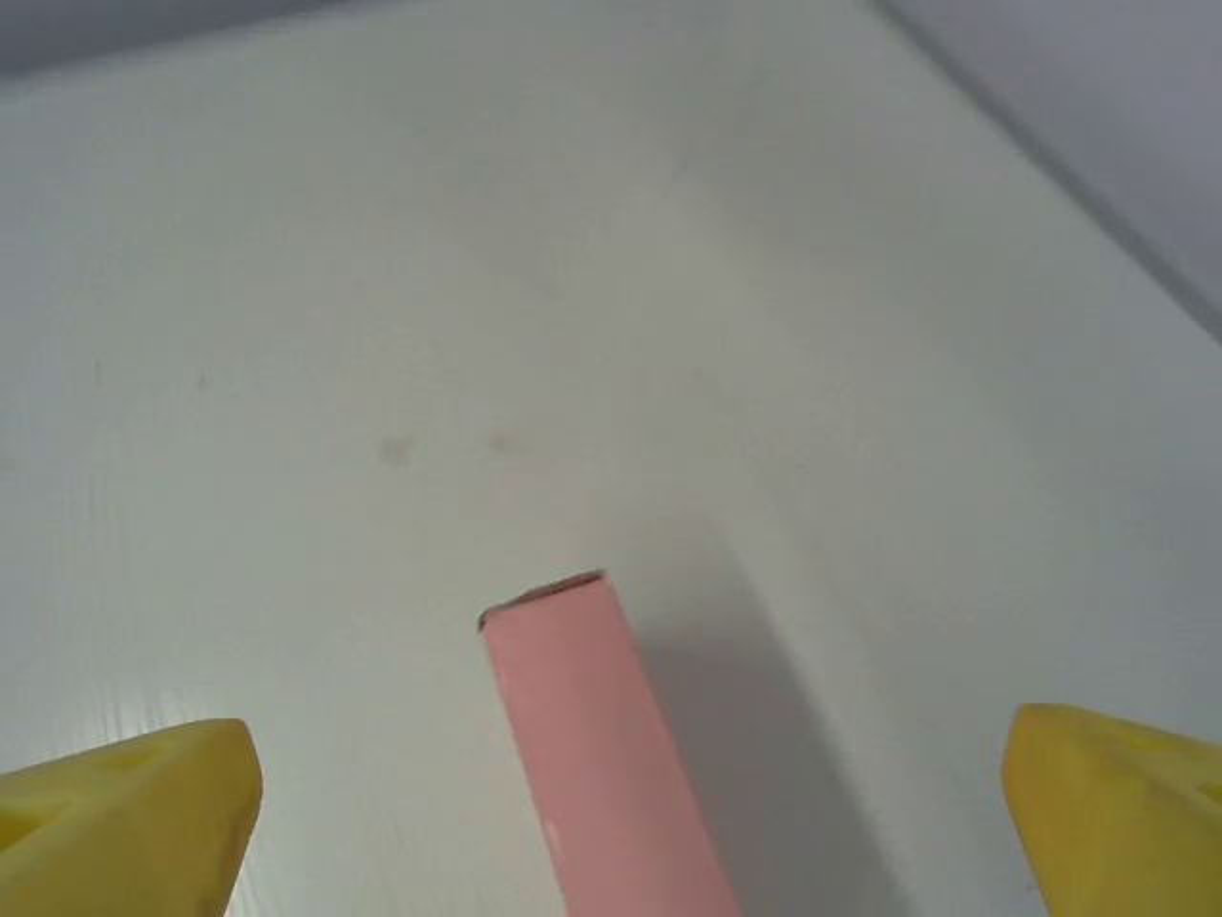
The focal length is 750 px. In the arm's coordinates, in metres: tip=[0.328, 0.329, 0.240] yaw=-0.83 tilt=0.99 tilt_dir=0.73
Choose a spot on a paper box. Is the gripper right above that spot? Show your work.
Paper box: at (596, 755)
Spot straight below the gripper: (611, 821)
Offset right in the image ≈ -0.004 m
Offset up in the image ≈ 0.016 m
Image right, in the arm's axes = (cos(yaw), sin(yaw)) = (cos(-0.83), sin(-0.83)) = (0.675, -0.738)
Image up, in the arm's axes = (-sin(yaw), cos(yaw)) = (0.738, 0.675)
Move = offset right × image right + offset up × image up = -0.004 × (0.675, -0.738) + 0.016 × (0.738, 0.675) = (0.009, 0.014) m
New position = tip + move = (0.328, 0.329) + (0.009, 0.014) = (0.337, 0.343) m
Length of the move = √(0.009² + 0.014²) = 0.017 m
Lined up (within 0.02 m)? 0.017 < 0.02, so yes
